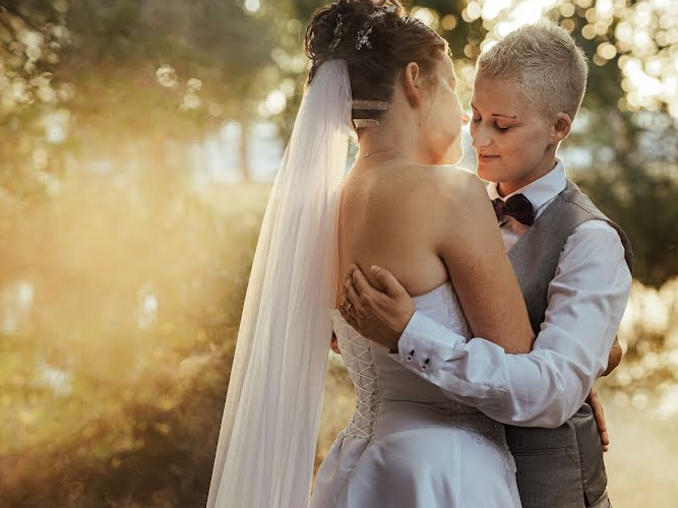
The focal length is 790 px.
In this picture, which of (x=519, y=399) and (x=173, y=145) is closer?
(x=519, y=399)

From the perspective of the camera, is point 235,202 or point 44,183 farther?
point 235,202

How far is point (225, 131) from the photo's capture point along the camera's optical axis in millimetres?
6369

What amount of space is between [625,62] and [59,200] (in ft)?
20.4

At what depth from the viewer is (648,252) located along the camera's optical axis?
10.7 m

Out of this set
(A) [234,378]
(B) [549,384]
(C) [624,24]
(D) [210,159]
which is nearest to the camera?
(B) [549,384]

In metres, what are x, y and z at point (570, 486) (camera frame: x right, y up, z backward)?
(0.48, -0.48, -1.63)

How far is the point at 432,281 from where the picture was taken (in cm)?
154

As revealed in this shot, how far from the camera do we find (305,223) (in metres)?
1.74

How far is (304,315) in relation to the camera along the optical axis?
1762mm

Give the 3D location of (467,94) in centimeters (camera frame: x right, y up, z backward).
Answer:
(91, 113, -557)

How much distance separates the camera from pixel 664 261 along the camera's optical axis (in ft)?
36.4

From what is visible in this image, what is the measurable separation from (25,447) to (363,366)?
2.67 metres

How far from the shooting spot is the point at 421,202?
4.92 ft

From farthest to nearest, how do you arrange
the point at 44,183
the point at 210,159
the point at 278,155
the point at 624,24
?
the point at 624,24 > the point at 210,159 > the point at 278,155 > the point at 44,183

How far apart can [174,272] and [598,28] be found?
5723 mm

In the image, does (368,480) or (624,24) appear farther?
(624,24)

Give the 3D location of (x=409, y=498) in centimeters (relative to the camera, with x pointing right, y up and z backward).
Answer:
(13, -47, -152)

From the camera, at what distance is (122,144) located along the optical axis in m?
4.97

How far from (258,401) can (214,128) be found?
4.23 meters

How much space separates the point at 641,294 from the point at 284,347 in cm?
840

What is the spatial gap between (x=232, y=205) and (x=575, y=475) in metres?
4.55

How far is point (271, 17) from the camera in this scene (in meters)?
6.59
